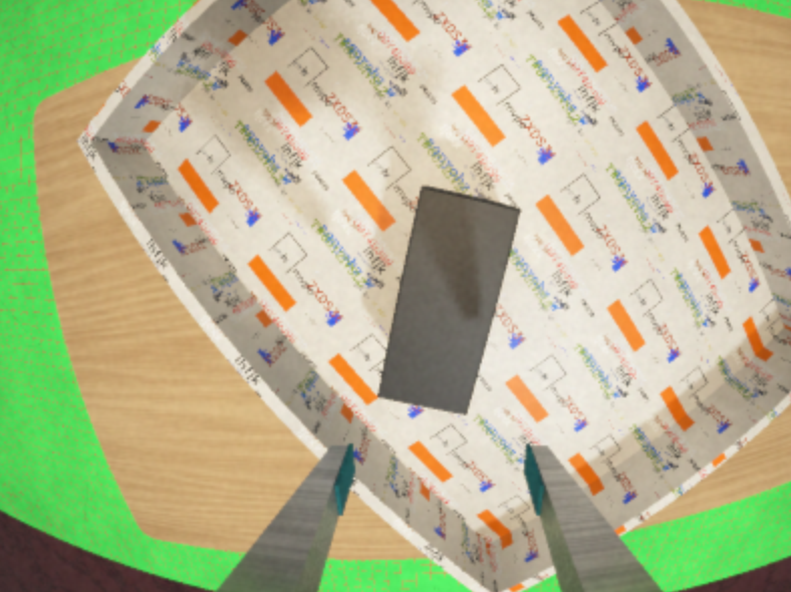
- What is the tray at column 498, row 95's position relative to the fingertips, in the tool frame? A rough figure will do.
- Estimate: 1 in to the right, 4 in up and 4 in forward.
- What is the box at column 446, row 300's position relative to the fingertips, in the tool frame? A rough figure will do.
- Estimate: 0 in to the right, 1 in up and 2 in forward.
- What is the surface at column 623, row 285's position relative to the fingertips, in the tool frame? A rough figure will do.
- Estimate: 3 in to the right, 1 in up and 4 in forward.
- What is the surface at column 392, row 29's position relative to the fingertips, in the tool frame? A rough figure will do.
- Estimate: 1 in to the left, 5 in up and 4 in forward.
